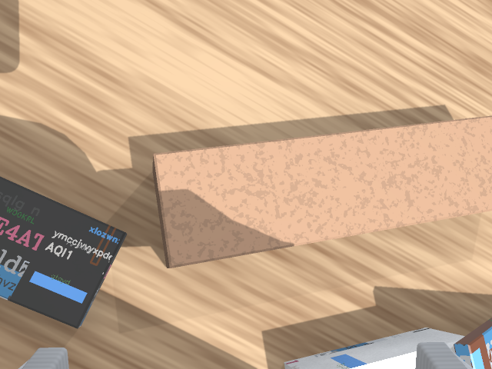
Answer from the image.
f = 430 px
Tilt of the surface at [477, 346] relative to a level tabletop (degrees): 29°
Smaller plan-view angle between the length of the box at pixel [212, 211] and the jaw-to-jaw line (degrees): 9°
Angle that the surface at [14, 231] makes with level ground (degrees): 0°
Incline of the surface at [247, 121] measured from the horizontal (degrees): 0°
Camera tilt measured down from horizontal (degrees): 73°
